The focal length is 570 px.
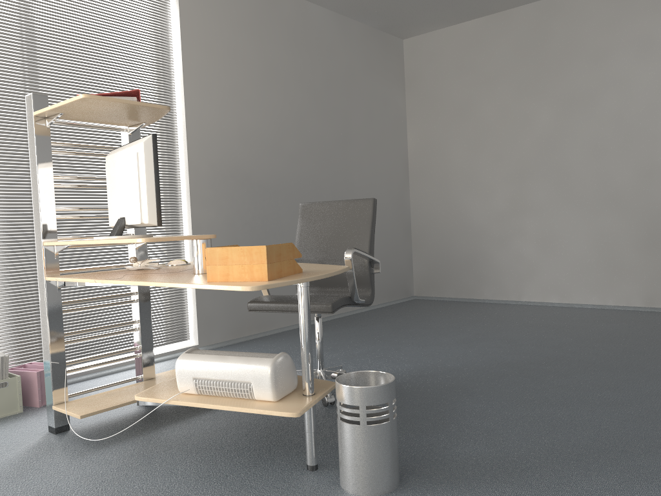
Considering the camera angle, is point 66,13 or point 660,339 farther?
point 660,339

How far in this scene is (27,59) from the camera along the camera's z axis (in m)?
3.46

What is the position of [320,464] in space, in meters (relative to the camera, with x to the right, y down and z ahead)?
(-0.04, 0.82, 2.18)

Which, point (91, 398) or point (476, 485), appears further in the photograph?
point (91, 398)

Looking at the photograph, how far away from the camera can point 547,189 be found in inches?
222

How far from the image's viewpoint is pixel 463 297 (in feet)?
20.7

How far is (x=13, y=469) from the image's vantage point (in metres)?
2.26

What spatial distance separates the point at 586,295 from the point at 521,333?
1464mm

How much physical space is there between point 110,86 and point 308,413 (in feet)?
9.25

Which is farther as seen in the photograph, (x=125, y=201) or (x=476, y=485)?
(x=125, y=201)

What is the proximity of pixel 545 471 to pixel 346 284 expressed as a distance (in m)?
1.49

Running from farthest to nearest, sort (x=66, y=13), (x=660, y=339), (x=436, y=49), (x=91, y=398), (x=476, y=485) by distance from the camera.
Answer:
(x=436, y=49)
(x=660, y=339)
(x=66, y=13)
(x=91, y=398)
(x=476, y=485)

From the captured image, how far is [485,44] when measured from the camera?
19.6 ft

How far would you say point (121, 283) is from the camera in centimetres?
218

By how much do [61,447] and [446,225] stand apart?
4746mm

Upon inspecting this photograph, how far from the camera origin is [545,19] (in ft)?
18.2

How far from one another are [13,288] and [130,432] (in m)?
1.36

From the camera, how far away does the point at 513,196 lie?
5873 millimetres

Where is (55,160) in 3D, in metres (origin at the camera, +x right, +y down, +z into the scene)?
(-1.72, -0.55, 3.57)

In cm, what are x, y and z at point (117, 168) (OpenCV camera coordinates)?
(-93, -35, 251)

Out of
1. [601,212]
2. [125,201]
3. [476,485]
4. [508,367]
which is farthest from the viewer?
[601,212]

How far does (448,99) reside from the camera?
6265 millimetres

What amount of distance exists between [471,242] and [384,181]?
3.77 ft
